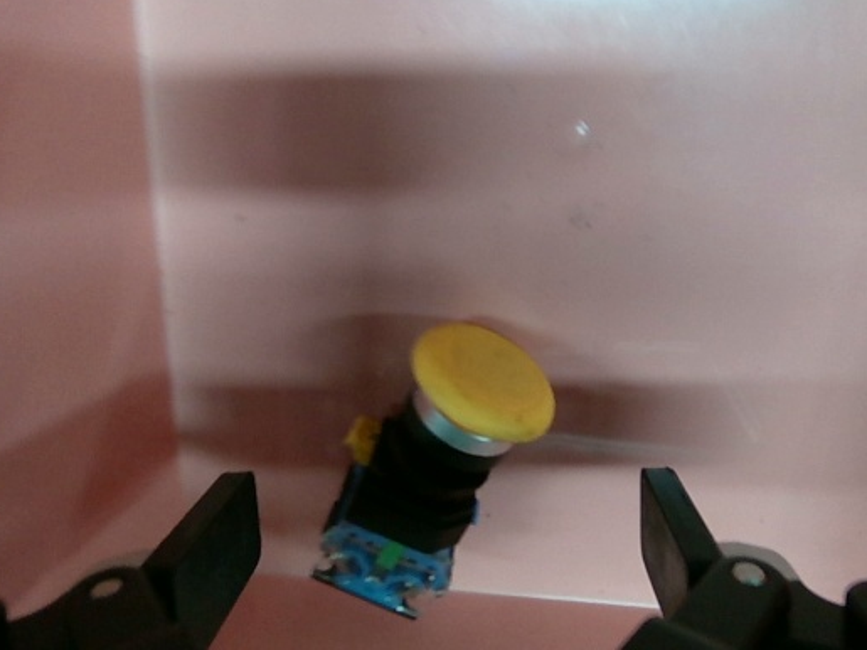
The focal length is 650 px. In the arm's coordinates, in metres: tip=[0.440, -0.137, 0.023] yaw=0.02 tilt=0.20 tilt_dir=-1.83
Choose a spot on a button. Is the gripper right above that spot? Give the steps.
Button: at (450, 457)
Where the gripper would land: (452, 474)
Offset right in the image ≈ 0.000 m
Offset up in the image ≈ 0.006 m
Image right, in the arm's axes = (cos(yaw), sin(yaw)) = (cos(0.02), sin(0.02)) = (1.000, 0.020)
Image up, in the arm's axes = (-sin(yaw), cos(yaw)) = (-0.020, 1.000)
Move = offset right × image right + offset up × image up = 0.000 × (1.000, 0.020) + 0.006 × (-0.020, 1.000) = (0.000, 0.006) m
Target = tip + move = (0.440, -0.137) + (0.000, 0.006) = (0.440, -0.131) m
Distance to move = √(0.000² + 0.006²) = 0.006 m
Lined up (within 0.02 m)? 0.006 < 0.02, so yes
